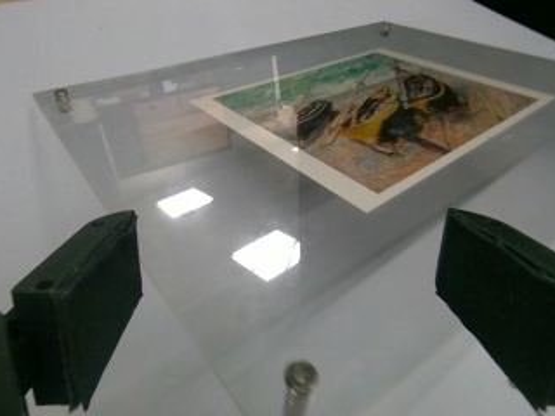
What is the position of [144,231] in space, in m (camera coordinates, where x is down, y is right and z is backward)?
(0.012, -0.066, -0.182)

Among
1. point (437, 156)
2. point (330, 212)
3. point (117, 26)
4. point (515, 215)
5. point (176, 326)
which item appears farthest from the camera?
point (117, 26)

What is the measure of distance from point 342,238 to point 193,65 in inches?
7.09

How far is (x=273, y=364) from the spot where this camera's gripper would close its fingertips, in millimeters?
70

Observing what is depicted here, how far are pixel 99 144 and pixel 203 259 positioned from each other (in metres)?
0.099

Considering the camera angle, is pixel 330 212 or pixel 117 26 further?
pixel 117 26

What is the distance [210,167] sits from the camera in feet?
0.719

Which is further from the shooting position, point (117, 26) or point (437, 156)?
point (117, 26)

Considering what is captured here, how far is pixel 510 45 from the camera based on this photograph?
0.433 m

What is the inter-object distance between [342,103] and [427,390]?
0.152 meters

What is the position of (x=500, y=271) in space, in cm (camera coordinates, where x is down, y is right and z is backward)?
(1.3, 4.4, -7.9)

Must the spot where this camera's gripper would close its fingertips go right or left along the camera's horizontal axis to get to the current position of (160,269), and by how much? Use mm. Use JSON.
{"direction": "left", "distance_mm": 55}

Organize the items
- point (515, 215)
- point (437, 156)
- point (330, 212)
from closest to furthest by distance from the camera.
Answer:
point (437, 156), point (330, 212), point (515, 215)

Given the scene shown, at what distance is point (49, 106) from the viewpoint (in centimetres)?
22.5

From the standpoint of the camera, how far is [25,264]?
0.516ft

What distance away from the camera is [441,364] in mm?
168

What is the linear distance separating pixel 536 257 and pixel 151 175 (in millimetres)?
179

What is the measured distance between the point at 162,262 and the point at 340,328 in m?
0.087

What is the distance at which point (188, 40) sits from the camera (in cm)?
30.7

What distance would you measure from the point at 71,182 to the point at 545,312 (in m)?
0.201

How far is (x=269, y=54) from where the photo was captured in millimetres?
317

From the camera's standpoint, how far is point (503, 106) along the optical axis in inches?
8.96

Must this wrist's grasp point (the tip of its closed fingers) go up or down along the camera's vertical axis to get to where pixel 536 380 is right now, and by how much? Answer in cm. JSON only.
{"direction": "down", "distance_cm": 2.5}

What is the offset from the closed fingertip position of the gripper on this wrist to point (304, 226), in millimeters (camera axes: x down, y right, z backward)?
(3, 13, -91)

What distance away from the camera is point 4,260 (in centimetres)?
15.6

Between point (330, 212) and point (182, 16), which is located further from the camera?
point (182, 16)

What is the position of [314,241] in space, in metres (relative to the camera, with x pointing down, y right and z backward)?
(0.018, 0.019, -0.198)
